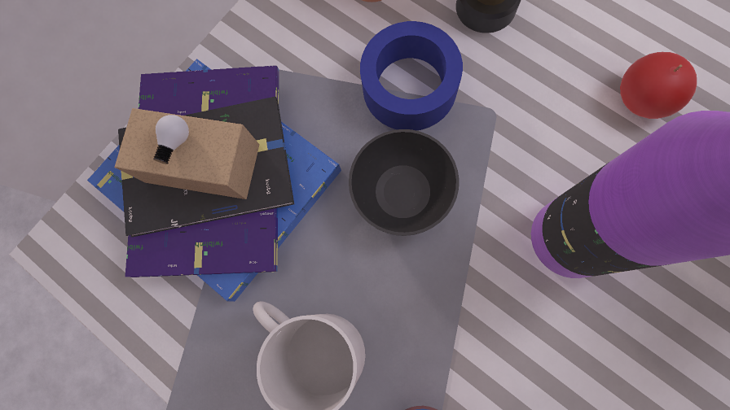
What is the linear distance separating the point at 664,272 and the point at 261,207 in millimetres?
427

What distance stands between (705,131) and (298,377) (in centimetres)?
40.7

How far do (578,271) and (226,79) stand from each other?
42.5 centimetres

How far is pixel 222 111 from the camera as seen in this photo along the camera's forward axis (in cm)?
50.6

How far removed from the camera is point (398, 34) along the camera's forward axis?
1.673ft

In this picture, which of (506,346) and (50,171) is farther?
(50,171)

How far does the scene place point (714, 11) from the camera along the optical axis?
54.5 cm

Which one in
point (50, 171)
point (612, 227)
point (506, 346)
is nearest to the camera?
point (612, 227)

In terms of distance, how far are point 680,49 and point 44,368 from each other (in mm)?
1776

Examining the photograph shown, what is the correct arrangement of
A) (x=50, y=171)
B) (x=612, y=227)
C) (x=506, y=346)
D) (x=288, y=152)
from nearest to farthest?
(x=612, y=227) → (x=506, y=346) → (x=288, y=152) → (x=50, y=171)

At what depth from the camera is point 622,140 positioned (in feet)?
1.70

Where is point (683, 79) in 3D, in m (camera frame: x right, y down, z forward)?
(0.320, -0.126, 0.464)

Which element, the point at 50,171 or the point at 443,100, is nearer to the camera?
the point at 443,100

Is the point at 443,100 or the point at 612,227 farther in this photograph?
the point at 443,100

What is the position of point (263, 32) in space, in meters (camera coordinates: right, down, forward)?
(-0.127, -0.216, 0.578)

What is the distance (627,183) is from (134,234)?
1.504ft

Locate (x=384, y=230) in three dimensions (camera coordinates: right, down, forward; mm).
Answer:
(19, 26, 462)

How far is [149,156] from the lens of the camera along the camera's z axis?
1.438 ft

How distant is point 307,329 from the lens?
0.49 metres

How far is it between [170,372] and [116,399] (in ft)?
3.72

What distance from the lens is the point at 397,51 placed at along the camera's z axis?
0.54m

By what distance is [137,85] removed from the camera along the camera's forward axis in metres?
0.86

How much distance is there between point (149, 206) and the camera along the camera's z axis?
48.8cm
